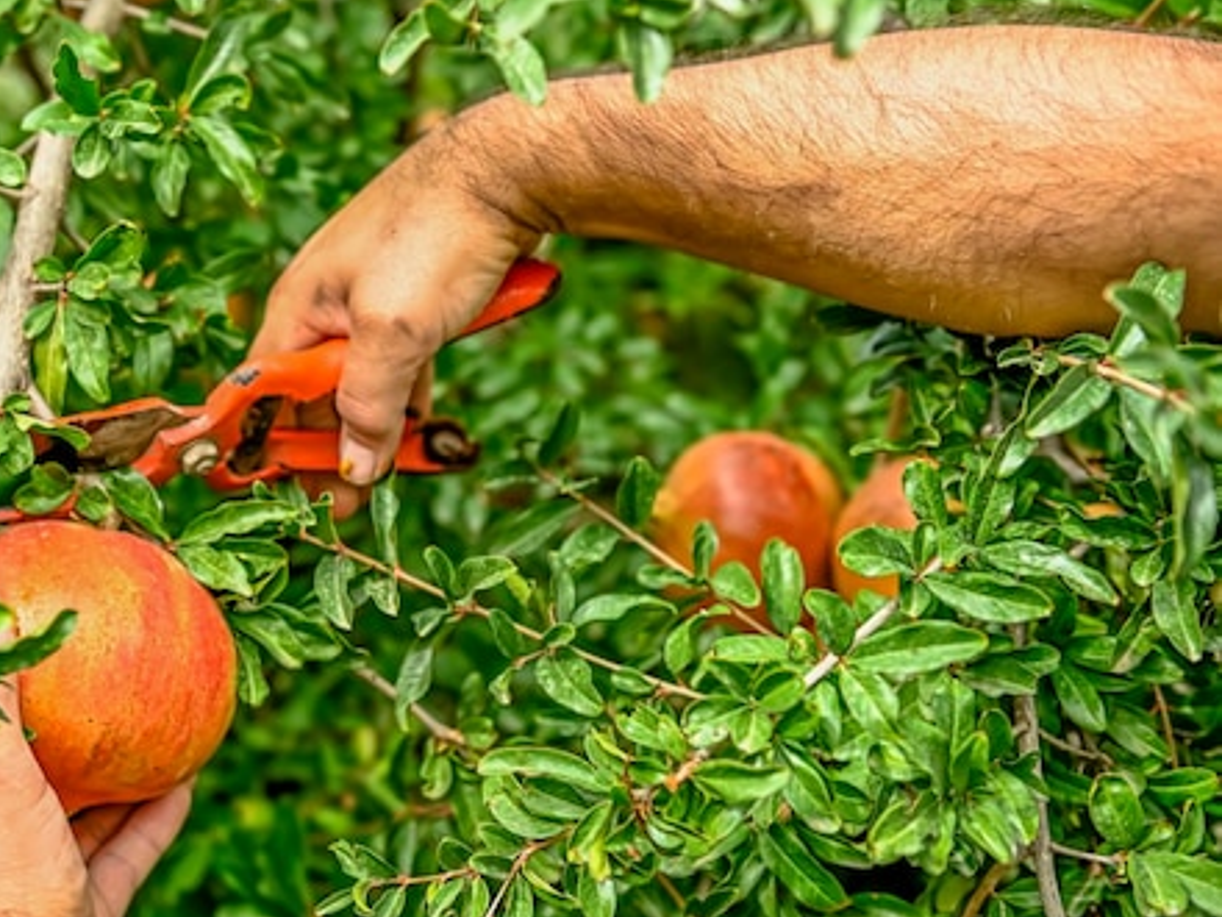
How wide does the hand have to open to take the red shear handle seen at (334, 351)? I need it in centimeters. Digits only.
1.8
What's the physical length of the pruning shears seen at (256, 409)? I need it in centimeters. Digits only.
19.4
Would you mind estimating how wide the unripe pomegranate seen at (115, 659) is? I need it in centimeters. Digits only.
9.7
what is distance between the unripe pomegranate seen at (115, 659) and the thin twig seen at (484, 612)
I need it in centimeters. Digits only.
15.5
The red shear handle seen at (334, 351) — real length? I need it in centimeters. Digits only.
14.3
